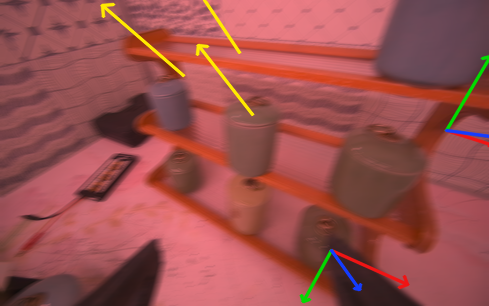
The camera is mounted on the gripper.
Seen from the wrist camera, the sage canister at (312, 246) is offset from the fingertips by 4 inches to the right.
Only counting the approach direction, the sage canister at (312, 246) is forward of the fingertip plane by 4 inches.
